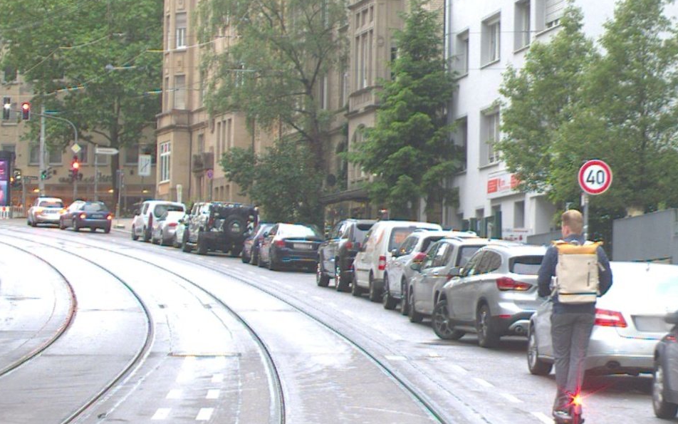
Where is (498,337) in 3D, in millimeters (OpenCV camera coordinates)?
(2466, 1930, 37656)

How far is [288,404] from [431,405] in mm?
1414

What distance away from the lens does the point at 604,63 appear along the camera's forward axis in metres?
57.1

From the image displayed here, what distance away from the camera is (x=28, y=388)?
2603 cm

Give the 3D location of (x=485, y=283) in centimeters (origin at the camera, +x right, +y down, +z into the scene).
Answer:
(233, 113, 3879)

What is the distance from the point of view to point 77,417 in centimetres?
2157

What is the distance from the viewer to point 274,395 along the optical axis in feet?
82.9

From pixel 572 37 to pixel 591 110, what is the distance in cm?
1979

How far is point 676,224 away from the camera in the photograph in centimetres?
4420

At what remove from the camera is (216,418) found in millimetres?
22148

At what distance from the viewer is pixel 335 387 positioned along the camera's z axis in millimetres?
27025

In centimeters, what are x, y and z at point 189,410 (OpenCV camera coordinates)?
(-139, 185, 2285)

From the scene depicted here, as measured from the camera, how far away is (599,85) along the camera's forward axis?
4921cm

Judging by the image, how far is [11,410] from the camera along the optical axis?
22380 millimetres
